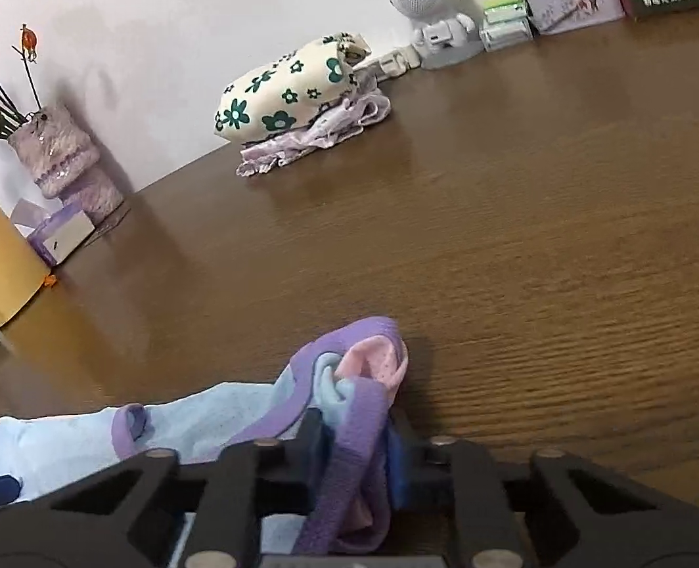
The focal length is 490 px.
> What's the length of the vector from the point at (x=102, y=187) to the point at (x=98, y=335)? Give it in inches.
20.3
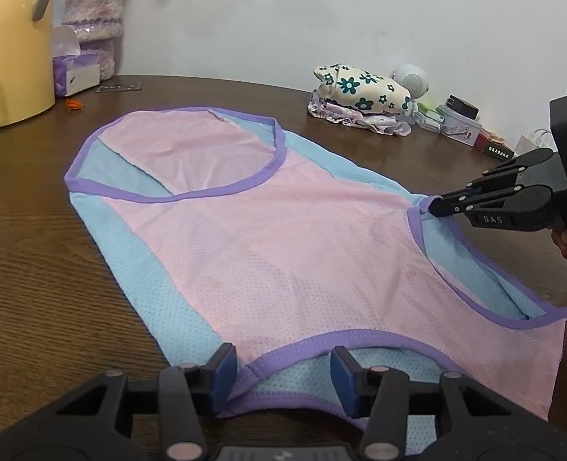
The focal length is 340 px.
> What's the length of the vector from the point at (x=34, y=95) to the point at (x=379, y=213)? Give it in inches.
19.6
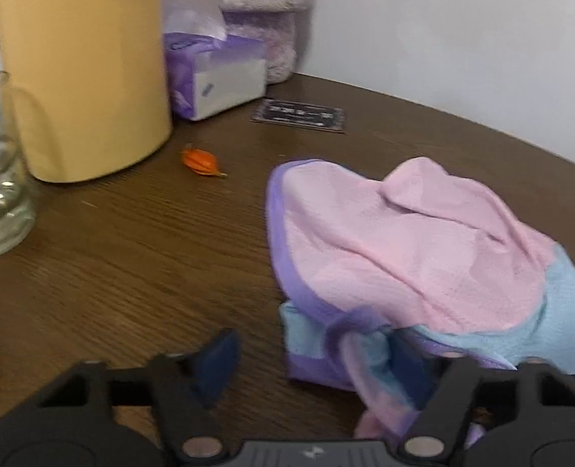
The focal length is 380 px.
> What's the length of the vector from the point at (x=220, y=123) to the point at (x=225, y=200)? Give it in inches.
4.7
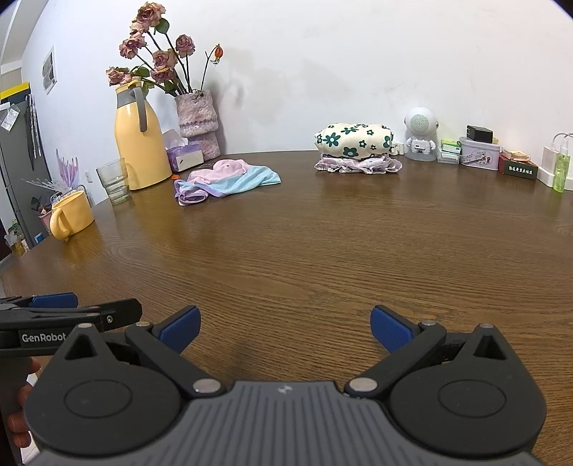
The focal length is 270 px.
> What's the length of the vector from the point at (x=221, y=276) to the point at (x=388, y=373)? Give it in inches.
9.2
